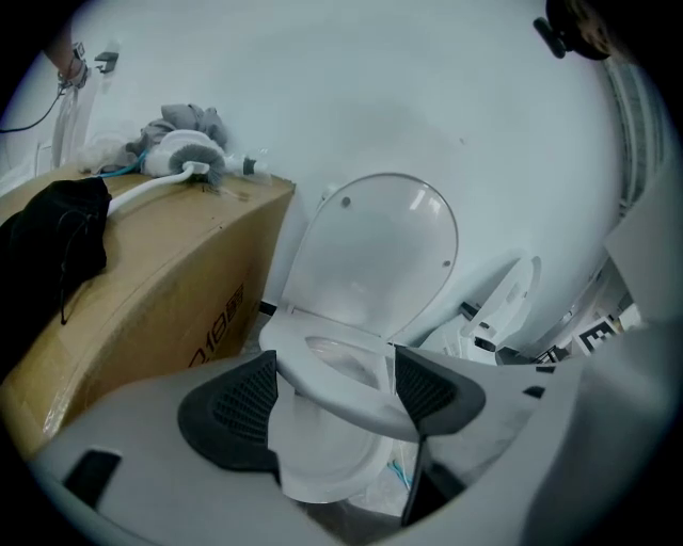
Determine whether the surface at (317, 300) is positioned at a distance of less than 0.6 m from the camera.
Yes.
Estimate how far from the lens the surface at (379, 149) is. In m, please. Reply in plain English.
The surface at (379, 149) is at a depth of 0.395 m.
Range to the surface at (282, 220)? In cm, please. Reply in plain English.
Seen from the camera, the surface at (282, 220) lies at a depth of 50.0 cm.
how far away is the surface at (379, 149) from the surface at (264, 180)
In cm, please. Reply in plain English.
Between the surface at (264, 180) and the surface at (379, 149), the distance is 33.3 cm.
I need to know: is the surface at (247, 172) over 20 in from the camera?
No.
